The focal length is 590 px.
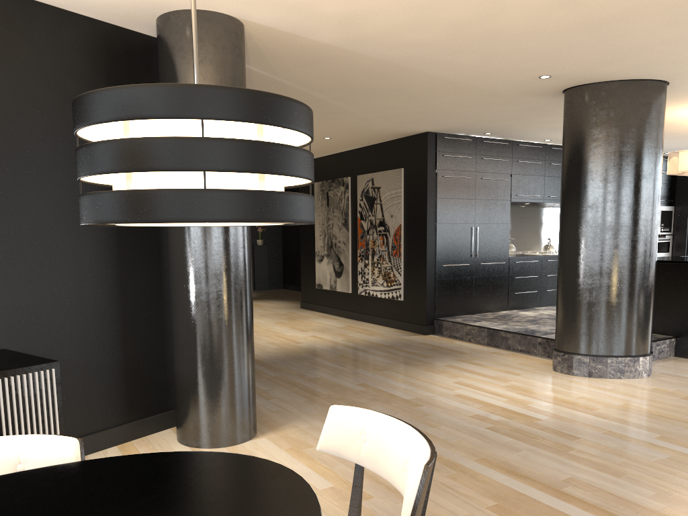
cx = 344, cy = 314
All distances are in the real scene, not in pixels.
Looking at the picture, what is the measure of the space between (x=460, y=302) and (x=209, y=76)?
5585 millimetres

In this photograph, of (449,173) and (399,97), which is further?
(449,173)

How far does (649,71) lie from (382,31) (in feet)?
8.41

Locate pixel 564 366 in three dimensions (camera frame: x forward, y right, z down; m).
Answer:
(5.87, 2.18, 0.51)

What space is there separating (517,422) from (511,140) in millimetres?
5532

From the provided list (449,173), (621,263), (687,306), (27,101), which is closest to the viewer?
(27,101)

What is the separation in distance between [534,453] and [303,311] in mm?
7463

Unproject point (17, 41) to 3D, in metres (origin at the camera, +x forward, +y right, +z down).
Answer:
(3.32, -1.83, -1.53)

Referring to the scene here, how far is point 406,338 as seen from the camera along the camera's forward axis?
798 cm

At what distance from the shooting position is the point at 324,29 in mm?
3916

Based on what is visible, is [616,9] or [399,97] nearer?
[616,9]

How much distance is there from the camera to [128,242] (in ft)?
13.0

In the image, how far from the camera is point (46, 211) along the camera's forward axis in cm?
352

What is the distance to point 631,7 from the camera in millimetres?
3594

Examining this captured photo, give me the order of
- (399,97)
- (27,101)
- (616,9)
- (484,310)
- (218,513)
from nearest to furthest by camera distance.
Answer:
1. (218,513)
2. (27,101)
3. (616,9)
4. (399,97)
5. (484,310)

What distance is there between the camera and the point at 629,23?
3863 mm

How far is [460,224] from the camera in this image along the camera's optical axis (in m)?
8.29

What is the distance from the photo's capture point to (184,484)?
58.9 inches

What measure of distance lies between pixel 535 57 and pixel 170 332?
3477mm

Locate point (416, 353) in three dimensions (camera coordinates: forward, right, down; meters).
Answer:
(6.94, 0.85, 0.46)

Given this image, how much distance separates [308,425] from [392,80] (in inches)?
122

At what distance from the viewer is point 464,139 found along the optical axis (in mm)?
8140

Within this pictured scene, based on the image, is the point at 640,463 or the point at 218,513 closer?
the point at 218,513
